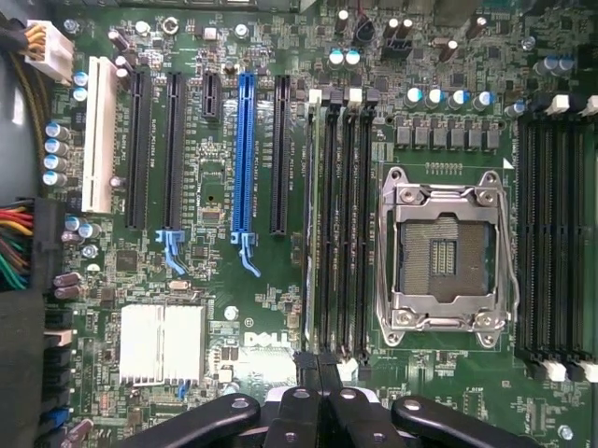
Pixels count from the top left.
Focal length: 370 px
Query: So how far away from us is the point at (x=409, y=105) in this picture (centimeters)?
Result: 21.4
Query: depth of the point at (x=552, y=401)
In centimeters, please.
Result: 21.3
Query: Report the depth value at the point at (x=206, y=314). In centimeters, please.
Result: 21.1
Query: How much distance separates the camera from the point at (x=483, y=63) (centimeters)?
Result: 21.8
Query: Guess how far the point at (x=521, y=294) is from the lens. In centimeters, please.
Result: 20.9
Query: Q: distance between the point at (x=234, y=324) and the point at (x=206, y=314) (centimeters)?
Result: 1.7
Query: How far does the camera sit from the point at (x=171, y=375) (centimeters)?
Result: 20.1
